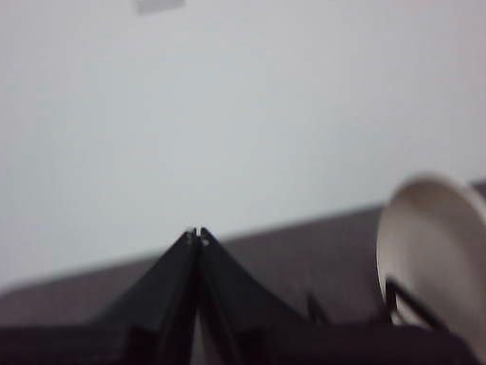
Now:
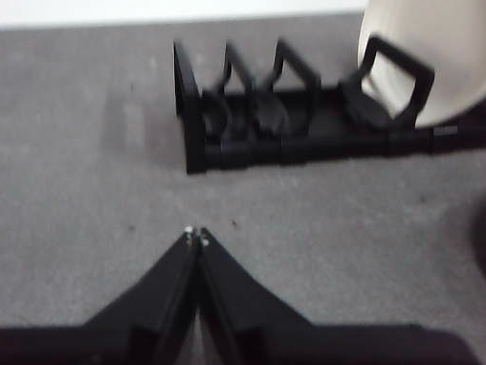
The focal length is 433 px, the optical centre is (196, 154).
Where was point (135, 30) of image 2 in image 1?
hidden
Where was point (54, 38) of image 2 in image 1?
[111, 281]
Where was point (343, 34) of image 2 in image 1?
[365, 241]
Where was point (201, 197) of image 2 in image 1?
out of view
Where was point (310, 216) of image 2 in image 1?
out of view
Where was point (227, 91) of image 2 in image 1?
hidden
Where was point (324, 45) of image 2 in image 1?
[349, 258]
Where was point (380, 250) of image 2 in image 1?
out of view
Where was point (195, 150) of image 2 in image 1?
out of view
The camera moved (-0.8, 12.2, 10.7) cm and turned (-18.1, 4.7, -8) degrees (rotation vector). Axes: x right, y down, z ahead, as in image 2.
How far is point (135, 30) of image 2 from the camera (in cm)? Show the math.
In image 1: hidden, so can't triangulate
Depth by eye ≈ 68.0 cm
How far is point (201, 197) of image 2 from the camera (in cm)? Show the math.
In image 1: out of view, so can't triangulate
Depth by eye ≈ 33.5 cm
